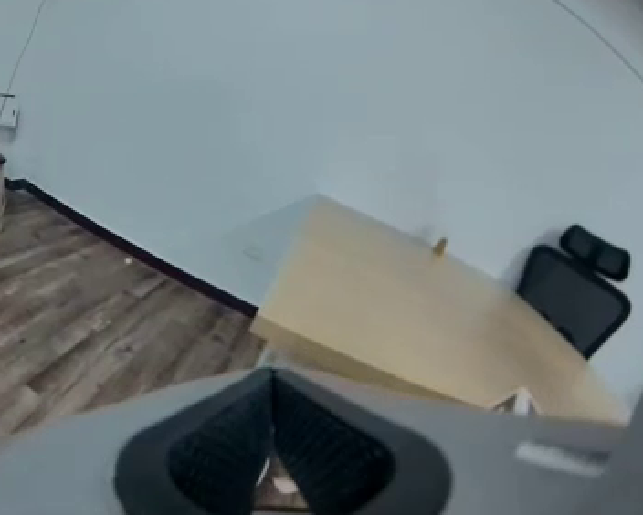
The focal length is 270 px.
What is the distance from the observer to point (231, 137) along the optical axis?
1110 millimetres

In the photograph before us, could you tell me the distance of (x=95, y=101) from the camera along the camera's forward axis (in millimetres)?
1013

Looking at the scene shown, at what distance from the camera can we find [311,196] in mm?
1198

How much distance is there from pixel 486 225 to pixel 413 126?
22.14 inches

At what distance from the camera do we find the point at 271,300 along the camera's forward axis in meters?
0.303

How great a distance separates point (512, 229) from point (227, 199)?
1.357m

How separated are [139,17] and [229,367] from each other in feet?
5.742

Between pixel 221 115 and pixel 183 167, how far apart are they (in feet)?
1.013

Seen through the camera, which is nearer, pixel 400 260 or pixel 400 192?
pixel 400 260

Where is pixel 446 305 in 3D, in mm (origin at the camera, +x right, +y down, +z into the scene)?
(263, 102, 577)

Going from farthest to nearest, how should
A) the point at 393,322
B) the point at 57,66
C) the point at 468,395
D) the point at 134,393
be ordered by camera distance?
the point at 57,66, the point at 134,393, the point at 393,322, the point at 468,395

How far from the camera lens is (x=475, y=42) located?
0.966 m

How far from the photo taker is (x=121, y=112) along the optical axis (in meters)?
1.045

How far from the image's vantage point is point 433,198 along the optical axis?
1.199m

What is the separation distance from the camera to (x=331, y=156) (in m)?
1.141

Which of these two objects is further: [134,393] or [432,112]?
[432,112]

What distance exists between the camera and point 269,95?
3.445 feet

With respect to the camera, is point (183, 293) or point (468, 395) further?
point (183, 293)

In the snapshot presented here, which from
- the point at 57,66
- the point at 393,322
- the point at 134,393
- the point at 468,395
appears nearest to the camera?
the point at 468,395

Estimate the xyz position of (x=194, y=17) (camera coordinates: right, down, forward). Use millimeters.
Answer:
(-530, -1113, 907)

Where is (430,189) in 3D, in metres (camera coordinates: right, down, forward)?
(0.480, -0.290, 1.185)

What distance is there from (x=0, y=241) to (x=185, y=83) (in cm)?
123.6

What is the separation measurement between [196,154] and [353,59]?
0.816m
